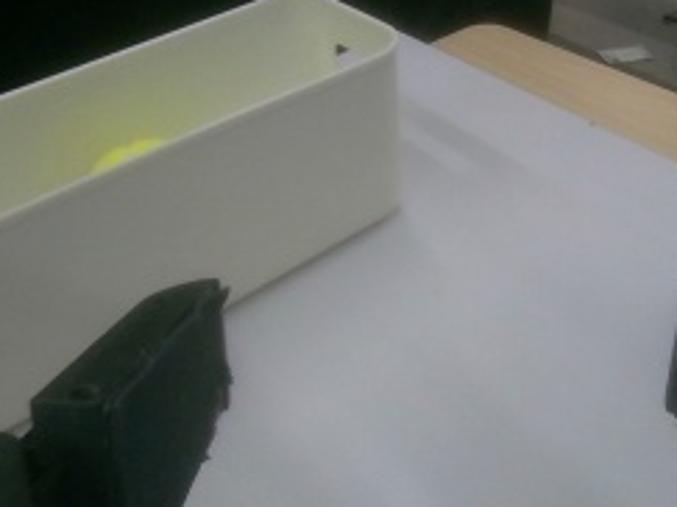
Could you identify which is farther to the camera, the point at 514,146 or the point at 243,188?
the point at 514,146

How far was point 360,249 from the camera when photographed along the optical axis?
312 millimetres

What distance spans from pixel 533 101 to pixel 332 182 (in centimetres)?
18.3

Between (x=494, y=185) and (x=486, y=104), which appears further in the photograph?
(x=486, y=104)

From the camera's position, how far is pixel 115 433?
0.213 ft

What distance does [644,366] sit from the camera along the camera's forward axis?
9.35 inches

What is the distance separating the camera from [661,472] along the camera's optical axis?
0.206 metres

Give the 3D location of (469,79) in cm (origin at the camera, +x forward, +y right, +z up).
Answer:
(42.3, 9.3, 12.3)

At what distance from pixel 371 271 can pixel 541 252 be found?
0.278 ft

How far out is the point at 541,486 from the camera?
0.210 m

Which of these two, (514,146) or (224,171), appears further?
(514,146)

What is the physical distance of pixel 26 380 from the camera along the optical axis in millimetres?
250

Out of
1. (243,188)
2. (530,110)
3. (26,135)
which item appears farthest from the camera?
(530,110)

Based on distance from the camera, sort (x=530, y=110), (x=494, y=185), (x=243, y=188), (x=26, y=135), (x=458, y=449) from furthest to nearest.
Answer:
1. (x=530, y=110)
2. (x=494, y=185)
3. (x=26, y=135)
4. (x=243, y=188)
5. (x=458, y=449)

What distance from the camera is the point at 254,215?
0.881 feet

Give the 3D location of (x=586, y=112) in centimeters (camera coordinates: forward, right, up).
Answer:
(41.2, 17.4, 9.9)

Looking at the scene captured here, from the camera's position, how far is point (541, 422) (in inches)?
8.98

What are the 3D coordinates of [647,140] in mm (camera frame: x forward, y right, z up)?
(379, 202, 74)

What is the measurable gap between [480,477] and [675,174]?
0.212m

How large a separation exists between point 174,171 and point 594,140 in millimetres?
247

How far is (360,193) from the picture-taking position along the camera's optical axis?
11.72 inches

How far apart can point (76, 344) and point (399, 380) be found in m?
0.132

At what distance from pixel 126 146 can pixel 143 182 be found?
95mm
